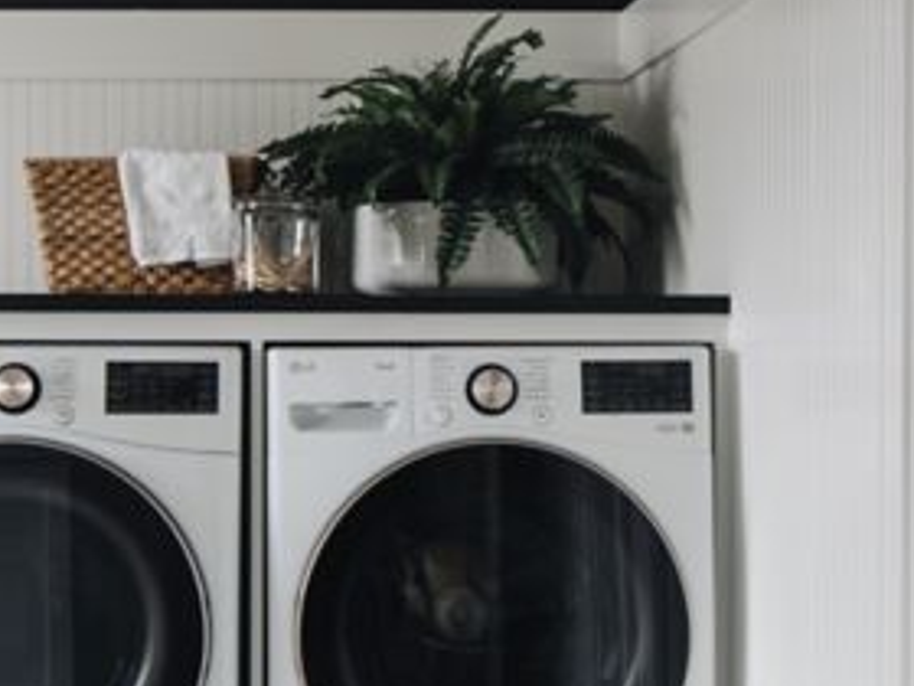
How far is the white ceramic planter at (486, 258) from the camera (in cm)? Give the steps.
Endpoints: (350, 279), (549, 274)
Physical size ≈ 32.6 cm
Size in pixels = √((549 - 350)² + (279 - 274)²) = 199 px
Focal length ≈ 1590 px
Distance = focal length × physical size / size in pixels = 1590 × 32.6 / 199 = 260.5 cm
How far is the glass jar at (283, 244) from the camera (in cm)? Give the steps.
Endpoints: (276, 197), (276, 294)
Physical size ≈ 16.3 cm
Size in pixels = 294 - 197 = 97 px
Distance = focal length × physical size / size in pixels = 1590 × 16.3 / 97 = 267.2 cm
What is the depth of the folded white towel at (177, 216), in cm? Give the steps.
Endpoints: (124, 209), (235, 209)
Physical size ≈ 19.0 cm
Size in pixels = 235 - 124 = 111 px
Distance = focal length × physical size / size in pixels = 1590 × 19.0 / 111 = 272.2 cm
